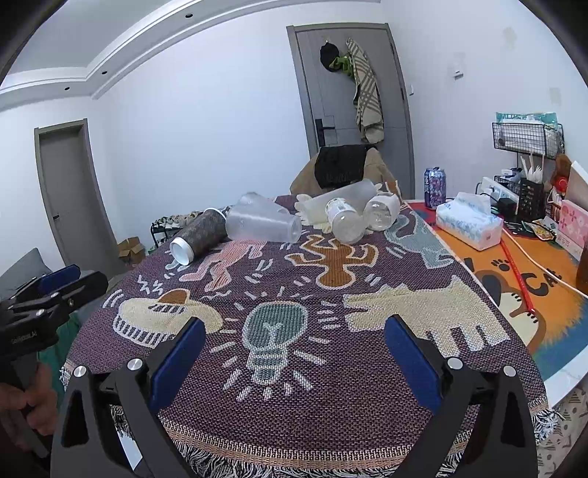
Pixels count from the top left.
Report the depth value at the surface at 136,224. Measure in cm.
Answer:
221.6
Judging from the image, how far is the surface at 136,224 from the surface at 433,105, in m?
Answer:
3.091
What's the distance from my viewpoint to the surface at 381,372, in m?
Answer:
0.173
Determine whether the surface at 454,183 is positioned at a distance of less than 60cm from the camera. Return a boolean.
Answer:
false
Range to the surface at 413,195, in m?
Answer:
1.801
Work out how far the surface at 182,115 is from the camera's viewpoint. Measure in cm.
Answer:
169.6
